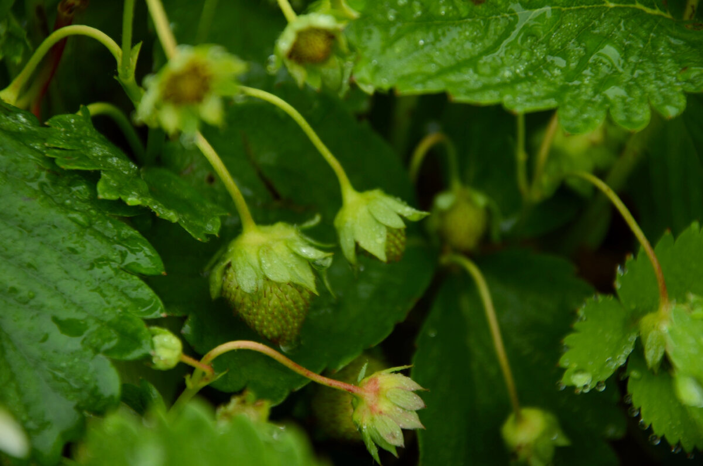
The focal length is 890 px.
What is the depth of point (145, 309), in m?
0.16
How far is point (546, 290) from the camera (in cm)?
21.9
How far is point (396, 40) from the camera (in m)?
0.17
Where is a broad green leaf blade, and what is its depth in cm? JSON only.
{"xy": [297, 203], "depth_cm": 19.7}
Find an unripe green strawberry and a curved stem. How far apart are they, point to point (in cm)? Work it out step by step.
Unripe green strawberry: at (269, 279), depth ≈ 16.5 cm
Curved stem: at (261, 349), depth ≈ 16.4 cm
Gap across the image ≈ 1.3 cm
Depth gap = 16.5 - 16.4 = 0.1 cm
Distance = √(gap across the image² + depth gap²) = √(1.3² + 0.1²) = 1.3 cm
